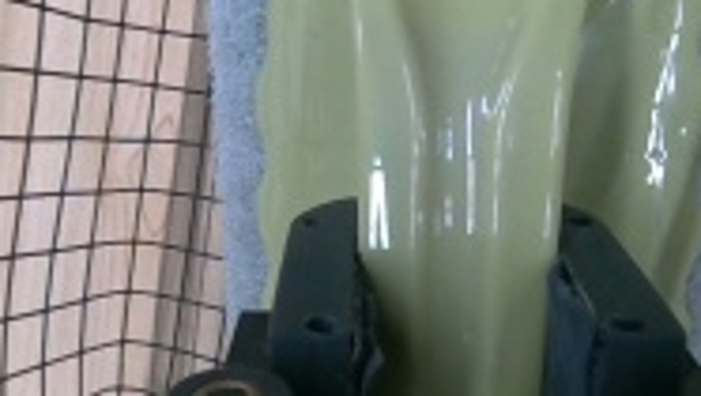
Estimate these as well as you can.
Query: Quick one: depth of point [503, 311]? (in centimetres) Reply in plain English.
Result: The depth is 8.5 centimetres.
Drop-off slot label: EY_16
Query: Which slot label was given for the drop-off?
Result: The drop-off slot label is EY_16.
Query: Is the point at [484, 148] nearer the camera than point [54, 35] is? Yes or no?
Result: yes
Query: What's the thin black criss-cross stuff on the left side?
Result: Netting or mesh
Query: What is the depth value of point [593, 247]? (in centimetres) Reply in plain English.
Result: Its depth is about 8.8 centimetres.
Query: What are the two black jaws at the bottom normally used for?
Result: Gripping and holding objects
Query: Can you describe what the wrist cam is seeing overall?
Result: Two black gripper fingers come up from the bottom edge, on either side of a glossy yellow-green piece. Behind it is more shiny yellow-green material with a fuzzy grey-blue strip along its left side. Dark netting over pale wood fills the far left.
